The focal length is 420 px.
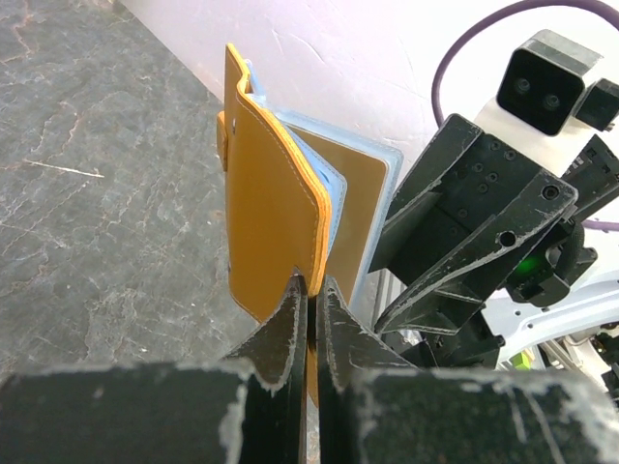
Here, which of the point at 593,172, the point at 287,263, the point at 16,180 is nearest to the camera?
the point at 287,263

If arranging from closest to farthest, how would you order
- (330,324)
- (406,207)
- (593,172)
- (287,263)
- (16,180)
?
(330,324)
(287,263)
(406,207)
(593,172)
(16,180)

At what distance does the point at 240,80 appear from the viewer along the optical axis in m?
0.15

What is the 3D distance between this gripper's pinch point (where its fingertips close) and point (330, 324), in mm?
52

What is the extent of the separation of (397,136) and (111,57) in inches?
17.69

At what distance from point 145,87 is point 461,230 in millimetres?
501

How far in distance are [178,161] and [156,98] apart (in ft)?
0.40

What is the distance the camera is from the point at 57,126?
1.373ft

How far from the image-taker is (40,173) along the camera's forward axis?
0.37 m

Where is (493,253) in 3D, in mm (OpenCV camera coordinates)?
(88, 10, 196)

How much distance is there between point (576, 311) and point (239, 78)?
18.15 inches

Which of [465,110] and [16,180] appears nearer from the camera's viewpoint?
[16,180]

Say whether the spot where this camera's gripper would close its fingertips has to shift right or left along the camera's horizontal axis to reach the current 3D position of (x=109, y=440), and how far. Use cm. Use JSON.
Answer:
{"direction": "left", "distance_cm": 1.7}

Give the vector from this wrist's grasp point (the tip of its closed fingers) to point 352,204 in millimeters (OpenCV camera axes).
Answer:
(16, -30, 20)

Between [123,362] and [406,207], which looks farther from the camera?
[123,362]

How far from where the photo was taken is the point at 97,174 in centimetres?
41.7

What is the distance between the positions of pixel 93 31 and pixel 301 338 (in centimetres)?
63.2

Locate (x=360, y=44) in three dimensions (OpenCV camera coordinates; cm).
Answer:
(8.2, -30.2, 67.1)

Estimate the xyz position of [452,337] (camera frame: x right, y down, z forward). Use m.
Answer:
(0.159, 0.118, 0.461)

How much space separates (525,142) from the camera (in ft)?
0.76

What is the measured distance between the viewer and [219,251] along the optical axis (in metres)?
0.47

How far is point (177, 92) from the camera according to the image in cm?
63.3

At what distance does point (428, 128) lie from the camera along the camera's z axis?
2.292ft

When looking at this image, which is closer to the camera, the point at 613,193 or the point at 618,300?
the point at 613,193

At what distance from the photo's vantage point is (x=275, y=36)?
696mm

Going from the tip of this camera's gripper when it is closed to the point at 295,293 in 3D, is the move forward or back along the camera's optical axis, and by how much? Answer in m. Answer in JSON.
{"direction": "back", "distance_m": 0.028}

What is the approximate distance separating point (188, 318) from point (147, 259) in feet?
0.22
